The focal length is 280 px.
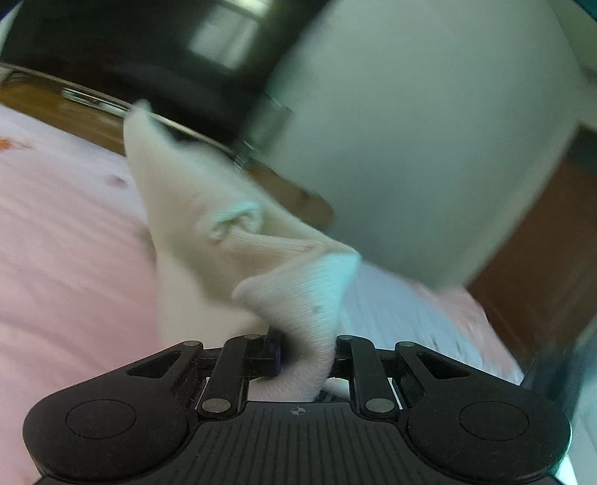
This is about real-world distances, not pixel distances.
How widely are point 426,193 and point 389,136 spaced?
38.7 centimetres

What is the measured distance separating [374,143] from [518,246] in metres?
1.174

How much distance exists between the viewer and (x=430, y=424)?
5.0 cm

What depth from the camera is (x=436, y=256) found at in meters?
1.572

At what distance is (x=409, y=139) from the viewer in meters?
1.146

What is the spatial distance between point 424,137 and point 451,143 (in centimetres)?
17.5

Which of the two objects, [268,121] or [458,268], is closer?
[268,121]

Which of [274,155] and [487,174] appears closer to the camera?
[274,155]

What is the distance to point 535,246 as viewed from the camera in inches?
49.22

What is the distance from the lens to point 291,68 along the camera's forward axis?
908 millimetres

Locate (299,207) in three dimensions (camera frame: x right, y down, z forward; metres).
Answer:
(0.001, -0.176, 0.971)

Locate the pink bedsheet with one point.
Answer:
(56, 261)

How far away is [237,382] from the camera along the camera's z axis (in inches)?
2.78

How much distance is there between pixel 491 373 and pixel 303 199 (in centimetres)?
88.8

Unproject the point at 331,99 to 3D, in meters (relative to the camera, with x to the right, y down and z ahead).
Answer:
(0.134, -0.650, 1.005)

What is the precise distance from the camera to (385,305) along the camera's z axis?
523 mm

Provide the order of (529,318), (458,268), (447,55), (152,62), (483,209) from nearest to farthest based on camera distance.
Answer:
1. (152,62)
2. (447,55)
3. (529,318)
4. (483,209)
5. (458,268)

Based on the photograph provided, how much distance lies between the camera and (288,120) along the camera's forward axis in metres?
1.036
